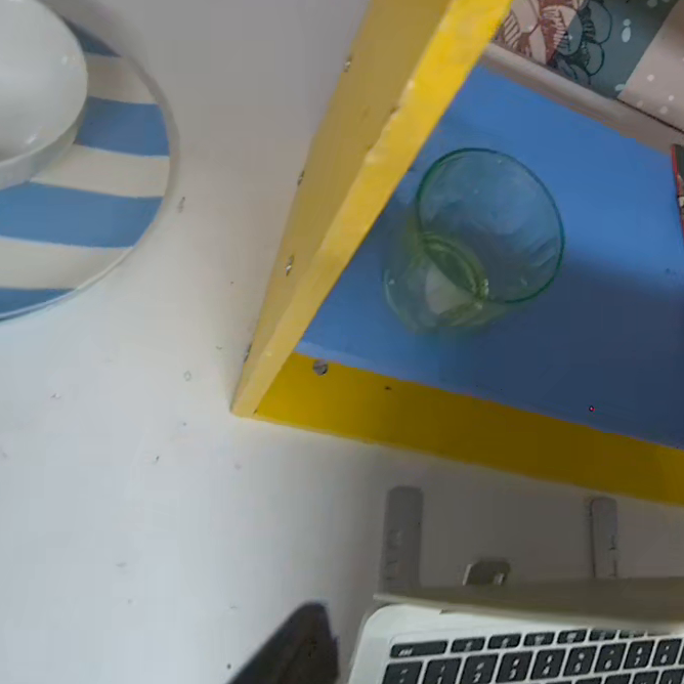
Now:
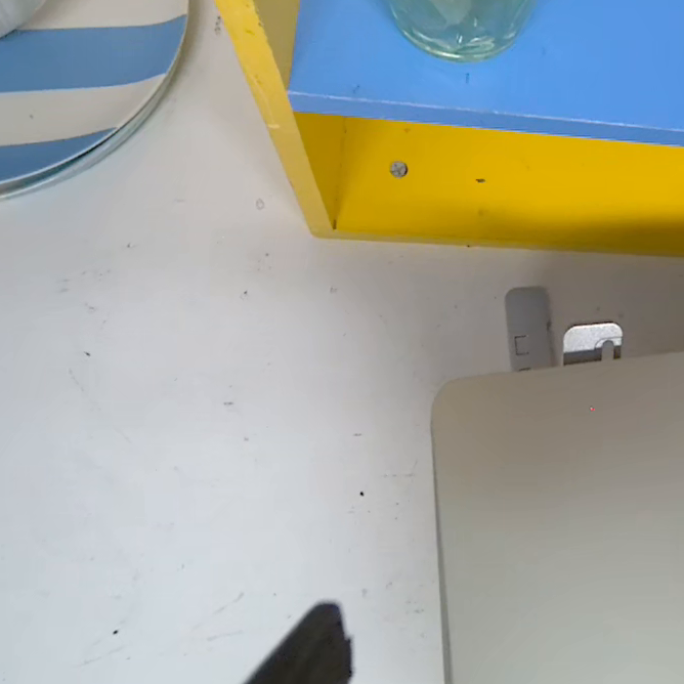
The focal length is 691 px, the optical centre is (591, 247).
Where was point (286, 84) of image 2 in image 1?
[301, 337]
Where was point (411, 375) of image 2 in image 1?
[293, 555]
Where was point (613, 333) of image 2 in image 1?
[504, 571]
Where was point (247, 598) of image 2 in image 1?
out of view
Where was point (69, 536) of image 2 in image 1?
out of view
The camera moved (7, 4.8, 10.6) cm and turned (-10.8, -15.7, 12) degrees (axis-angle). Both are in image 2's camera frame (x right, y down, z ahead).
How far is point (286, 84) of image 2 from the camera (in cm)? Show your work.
In image 1: (301, 337)
Lens distortion: small, but non-square pixels can throw off triangulation
Depth ≈ 24.6 cm
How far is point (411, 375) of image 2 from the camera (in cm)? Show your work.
In image 1: (293, 555)
Lens distortion: small, but non-square pixels can throw off triangulation
Depth ≈ 36.7 cm
